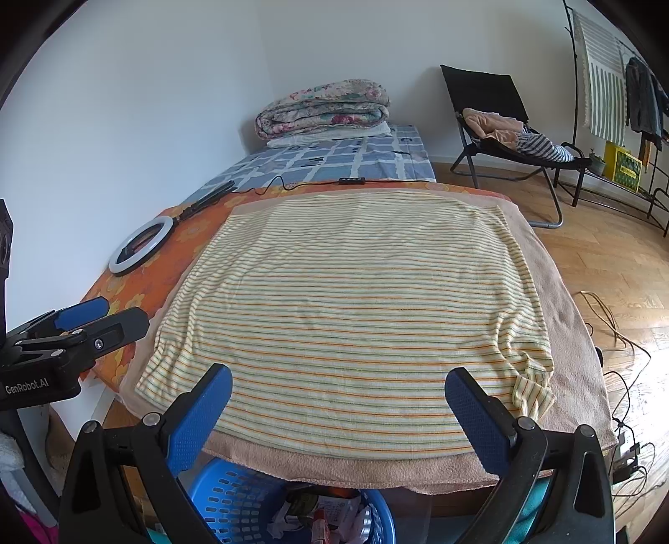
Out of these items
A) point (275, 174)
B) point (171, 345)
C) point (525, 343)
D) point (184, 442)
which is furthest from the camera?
point (275, 174)

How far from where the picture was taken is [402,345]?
266 millimetres

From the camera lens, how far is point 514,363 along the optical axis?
0.225 metres

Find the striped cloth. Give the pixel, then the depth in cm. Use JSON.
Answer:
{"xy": [356, 302], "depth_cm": 32.0}

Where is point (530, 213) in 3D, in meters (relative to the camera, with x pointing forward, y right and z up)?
(1.026, 1.023, 0.408)

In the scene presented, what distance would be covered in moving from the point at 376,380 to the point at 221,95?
1506 millimetres

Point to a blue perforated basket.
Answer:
[235,503]

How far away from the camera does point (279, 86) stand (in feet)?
4.599

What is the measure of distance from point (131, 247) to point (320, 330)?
28.15 inches

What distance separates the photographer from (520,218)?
434mm

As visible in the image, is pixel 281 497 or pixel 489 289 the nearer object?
pixel 489 289

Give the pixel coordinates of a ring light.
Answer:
(141, 243)

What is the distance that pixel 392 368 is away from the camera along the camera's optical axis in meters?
0.250

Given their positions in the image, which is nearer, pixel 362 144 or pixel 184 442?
pixel 184 442

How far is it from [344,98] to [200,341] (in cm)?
126.9

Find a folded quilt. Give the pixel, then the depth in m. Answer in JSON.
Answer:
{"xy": [325, 107], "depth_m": 1.095}

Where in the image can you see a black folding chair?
(486, 92)

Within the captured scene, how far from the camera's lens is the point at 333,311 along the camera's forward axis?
12.31 inches

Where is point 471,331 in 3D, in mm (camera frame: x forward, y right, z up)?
(263, 153, -46)

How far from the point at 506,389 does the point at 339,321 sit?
0.207m

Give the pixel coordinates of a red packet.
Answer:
[320, 524]

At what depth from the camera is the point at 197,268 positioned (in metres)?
0.428

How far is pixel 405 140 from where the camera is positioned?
106.1cm
